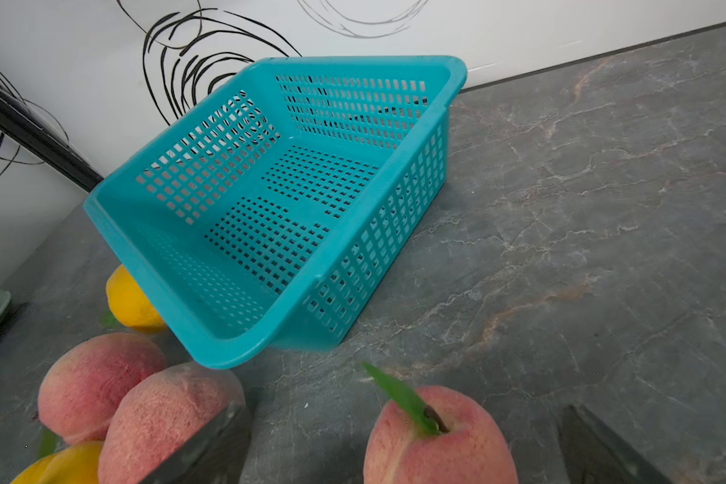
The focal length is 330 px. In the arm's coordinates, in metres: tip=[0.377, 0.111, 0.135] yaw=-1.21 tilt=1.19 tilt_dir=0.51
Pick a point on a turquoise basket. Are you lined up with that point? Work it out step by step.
Turquoise basket: pixel (258, 216)
Going straight down, the gripper lands at: (467, 423)
Error right in the image ~ -0.249 m
Error up in the image ~ 0.219 m
Image right, in the arm's axes = (cos(yaw), sin(yaw)) = (cos(-1.21), sin(-1.21)) = (0.353, -0.936)
Image up, in the arm's axes = (-sin(yaw), cos(yaw)) = (0.936, 0.353)
Move = error right * image right + error up * image up = -0.249 * (0.353, -0.936) + 0.219 * (0.936, 0.353) = (0.117, 0.310) m
Target = tip + move = (0.377, 0.111) + (0.117, 0.310) = (0.494, 0.421) m
Length of the move = sqrt(0.117**2 + 0.310**2) = 0.331 m
Lined up (within 0.02 m)? 0.331 >= 0.02, so no
